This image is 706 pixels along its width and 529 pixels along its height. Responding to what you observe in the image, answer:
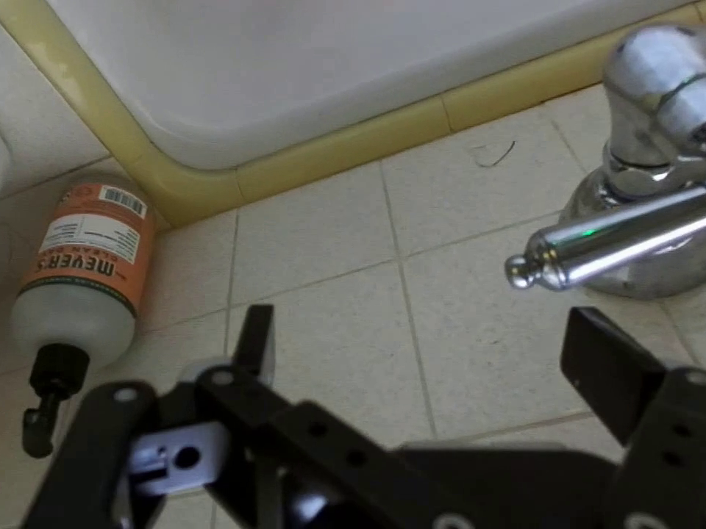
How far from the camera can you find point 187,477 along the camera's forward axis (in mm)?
112

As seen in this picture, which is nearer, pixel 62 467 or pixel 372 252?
pixel 62 467

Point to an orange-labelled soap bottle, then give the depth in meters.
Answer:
[94,246], 0.308 meters

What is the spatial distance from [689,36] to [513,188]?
5.17 inches

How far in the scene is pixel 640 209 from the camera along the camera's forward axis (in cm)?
16.2

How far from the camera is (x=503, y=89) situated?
356mm

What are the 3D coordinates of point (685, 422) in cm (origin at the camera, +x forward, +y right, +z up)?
(9.7, 5.7, -2.7)

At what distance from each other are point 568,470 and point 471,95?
1.004ft

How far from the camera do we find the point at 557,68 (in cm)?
35.0

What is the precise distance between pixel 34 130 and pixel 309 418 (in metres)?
0.323

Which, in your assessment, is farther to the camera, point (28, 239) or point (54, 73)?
point (28, 239)

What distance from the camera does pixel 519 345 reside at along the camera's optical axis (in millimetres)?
256

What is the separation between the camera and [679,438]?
93mm

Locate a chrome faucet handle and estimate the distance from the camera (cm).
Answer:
(628, 239), 16.0 cm

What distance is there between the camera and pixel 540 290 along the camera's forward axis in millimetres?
270

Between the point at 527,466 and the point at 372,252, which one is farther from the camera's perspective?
the point at 372,252

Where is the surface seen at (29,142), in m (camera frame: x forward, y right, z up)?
(0.333, -0.208, 0.079)

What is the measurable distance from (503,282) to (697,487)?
0.202 meters

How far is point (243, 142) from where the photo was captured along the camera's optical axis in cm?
38.1
